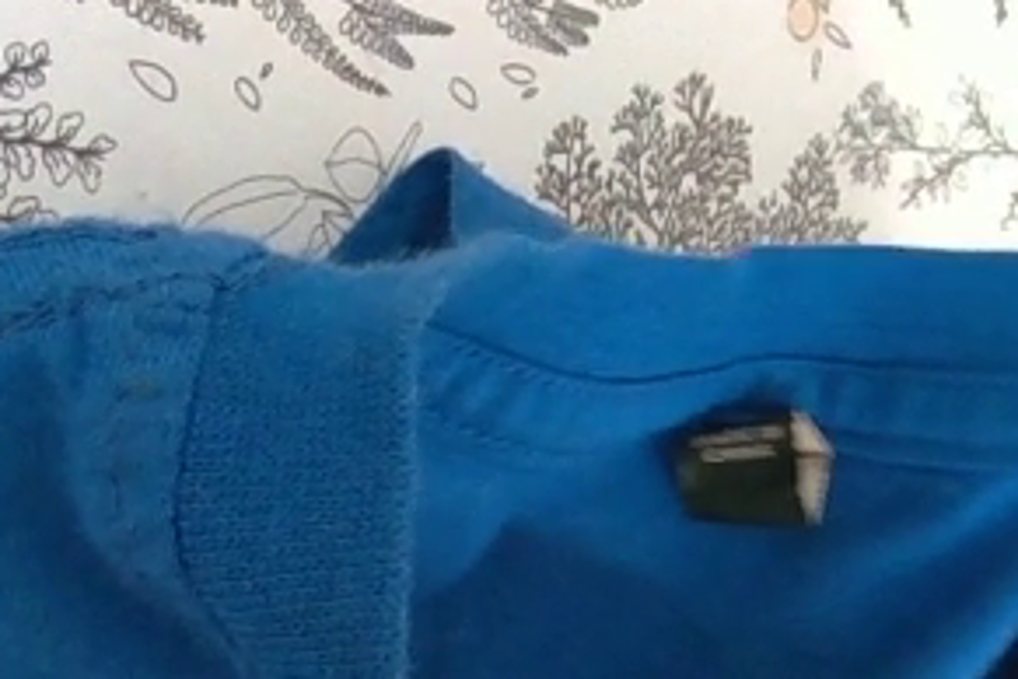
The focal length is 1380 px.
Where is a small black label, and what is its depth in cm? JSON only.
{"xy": [753, 463], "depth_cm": 16.9}
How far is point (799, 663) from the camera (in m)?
0.176
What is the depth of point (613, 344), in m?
0.150
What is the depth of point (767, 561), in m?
0.177
